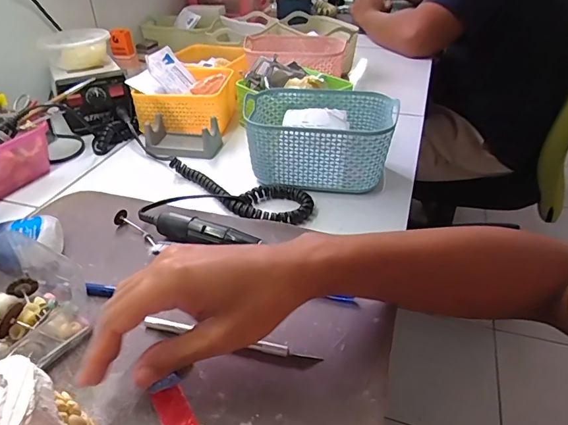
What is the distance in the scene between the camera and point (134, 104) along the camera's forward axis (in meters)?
0.603

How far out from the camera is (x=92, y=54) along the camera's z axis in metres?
0.618

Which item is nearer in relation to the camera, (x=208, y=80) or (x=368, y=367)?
(x=368, y=367)

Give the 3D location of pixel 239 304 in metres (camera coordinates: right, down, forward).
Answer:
(-0.026, 0.054, 0.242)

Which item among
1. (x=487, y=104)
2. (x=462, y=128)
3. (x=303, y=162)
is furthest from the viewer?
(x=487, y=104)

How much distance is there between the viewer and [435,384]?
104.5 cm

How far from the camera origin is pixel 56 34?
68.6 cm

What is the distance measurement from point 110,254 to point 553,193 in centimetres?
119.2

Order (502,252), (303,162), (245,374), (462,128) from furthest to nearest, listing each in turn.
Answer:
(462,128), (303,162), (502,252), (245,374)

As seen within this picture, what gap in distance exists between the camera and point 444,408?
1048 millimetres

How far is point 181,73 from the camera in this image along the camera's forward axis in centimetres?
67.4

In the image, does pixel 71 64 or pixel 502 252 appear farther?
pixel 71 64

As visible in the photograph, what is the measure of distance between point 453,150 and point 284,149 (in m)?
0.806

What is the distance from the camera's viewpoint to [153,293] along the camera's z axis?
9.25 inches

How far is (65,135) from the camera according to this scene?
62.4cm

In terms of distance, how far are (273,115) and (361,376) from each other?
36.1 centimetres

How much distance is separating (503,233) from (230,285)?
0.225 metres

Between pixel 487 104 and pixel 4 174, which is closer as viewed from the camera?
pixel 4 174

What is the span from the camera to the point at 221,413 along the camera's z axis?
0.270m

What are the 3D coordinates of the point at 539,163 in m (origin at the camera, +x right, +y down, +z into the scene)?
(0.674, -0.128, 1.170)

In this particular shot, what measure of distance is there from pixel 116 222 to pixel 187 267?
0.233 metres

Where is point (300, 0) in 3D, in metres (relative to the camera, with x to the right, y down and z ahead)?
(0.038, -0.517, 1.060)

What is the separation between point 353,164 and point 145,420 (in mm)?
320
